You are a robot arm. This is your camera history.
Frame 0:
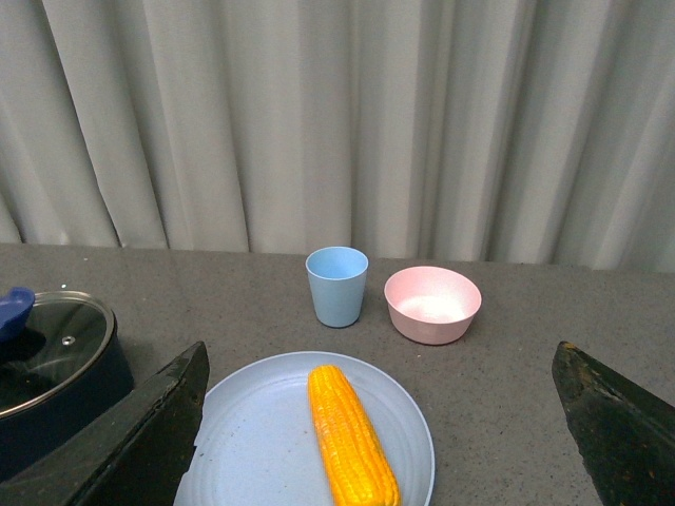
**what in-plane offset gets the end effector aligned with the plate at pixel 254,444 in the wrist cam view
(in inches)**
left 3.4 in, then down 10.9 in

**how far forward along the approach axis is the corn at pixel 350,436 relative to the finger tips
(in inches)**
5.8 in

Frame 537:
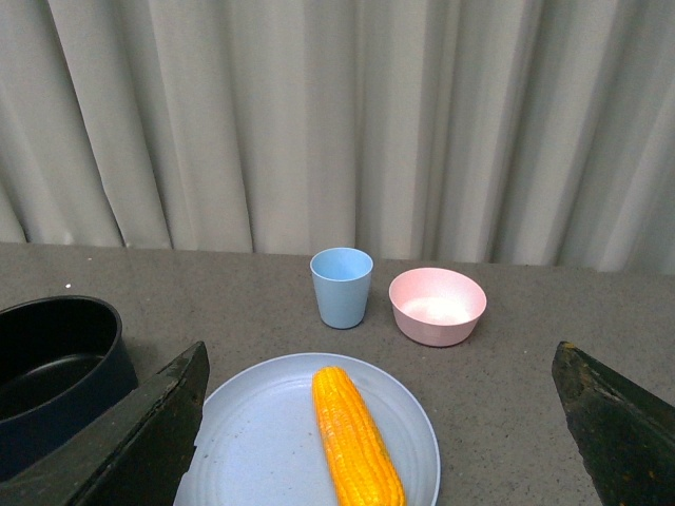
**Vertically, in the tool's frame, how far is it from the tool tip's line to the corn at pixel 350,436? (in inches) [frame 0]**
down 9.1 in

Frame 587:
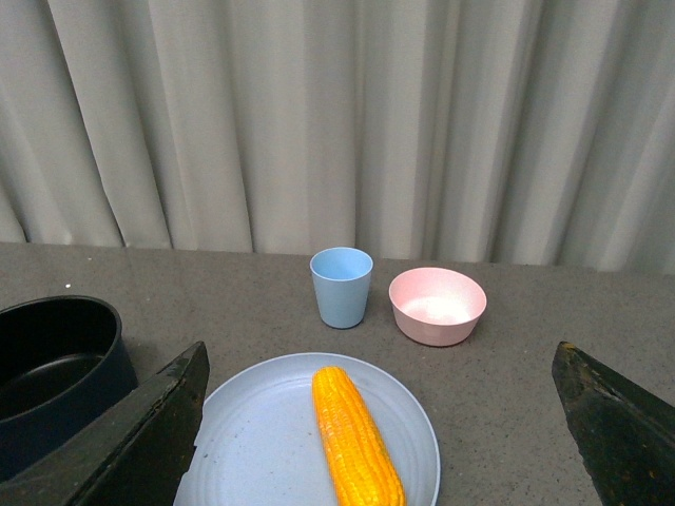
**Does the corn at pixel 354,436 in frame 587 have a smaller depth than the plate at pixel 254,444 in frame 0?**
yes

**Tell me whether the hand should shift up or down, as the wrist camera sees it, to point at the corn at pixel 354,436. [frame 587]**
down

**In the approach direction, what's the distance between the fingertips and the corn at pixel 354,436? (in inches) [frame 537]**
5.8 in

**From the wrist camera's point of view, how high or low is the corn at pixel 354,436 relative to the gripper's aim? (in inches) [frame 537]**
down 8.9 in

